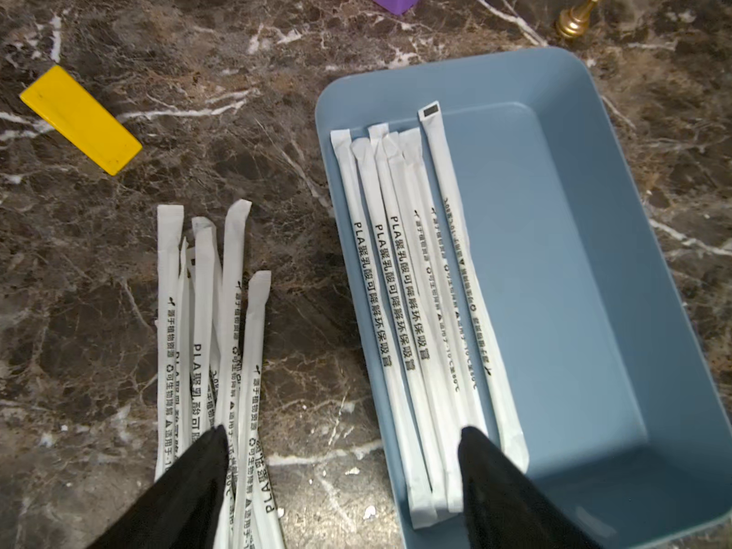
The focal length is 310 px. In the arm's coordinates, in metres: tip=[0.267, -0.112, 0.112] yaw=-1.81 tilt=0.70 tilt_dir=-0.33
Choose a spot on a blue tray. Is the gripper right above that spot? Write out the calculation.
Blue tray: pixel (634, 454)
Spot straight below the gripper: (322, 391)
Error right in the picture ≈ 0.198 m
Error up in the picture ≈ -0.037 m
Picture right, in the arm's axes = (cos(yaw), sin(yaw)) = (cos(-1.81), sin(-1.81)) = (-0.237, -0.972)
Picture up, in the arm's axes = (-sin(yaw), cos(yaw)) = (0.972, -0.237)
Move = error right × picture right + error up × picture up = 0.198 × (-0.237, -0.972) + (-0.037) × (0.972, -0.237) = (-0.083, -0.184) m
Target = tip + move = (0.267, -0.112) + (-0.083, -0.184) = (0.184, -0.296) m
Distance to move = √((-0.083)² + (-0.184)²) = 0.202 m
Lined up (within 0.02 m)? 0.202 ≥ 0.02, so no
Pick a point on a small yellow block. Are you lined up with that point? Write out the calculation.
Small yellow block: pixel (61, 101)
Spot straight below the gripper: (322, 391)
Error right in the picture ≈ -0.163 m
Error up in the picture ≈ 0.163 m
Picture right, in the arm's axes = (cos(yaw), sin(yaw)) = (cos(-1.81), sin(-1.81)) = (-0.237, -0.972)
Picture up, in the arm's axes = (-sin(yaw), cos(yaw)) = (0.972, -0.237)
Move = error right × picture right + error up × picture up = -0.163 × (-0.237, -0.972) + 0.163 × (0.972, -0.237) = (0.197, 0.120) m
Target = tip + move = (0.267, -0.112) + (0.197, 0.120) = (0.464, 0.008) m
Distance to move = √(0.197² + 0.120²) = 0.231 m
Lined up (within 0.02 m)? 0.231 ≥ 0.02, so no
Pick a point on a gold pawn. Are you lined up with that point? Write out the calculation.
Gold pawn: pixel (573, 21)
Spot straight below the gripper: (322, 391)
Error right in the picture ≈ 0.202 m
Error up in the picture ≈ 0.266 m
Picture right, in the arm's axes = (cos(yaw), sin(yaw)) = (cos(-1.81), sin(-1.81)) = (-0.237, -0.972)
Picture up, in the arm's axes = (-sin(yaw), cos(yaw)) = (0.972, -0.237)
Move = error right × picture right + error up × picture up = 0.202 × (-0.237, -0.972) + 0.266 × (0.972, -0.237) = (0.211, -0.259) m
Target = tip + move = (0.267, -0.112) + (0.211, -0.259) = (0.478, -0.371) m
Distance to move = √(0.211² + (-0.259)²) = 0.334 m
Lined up (within 0.02 m)? 0.334 ≥ 0.02, so no
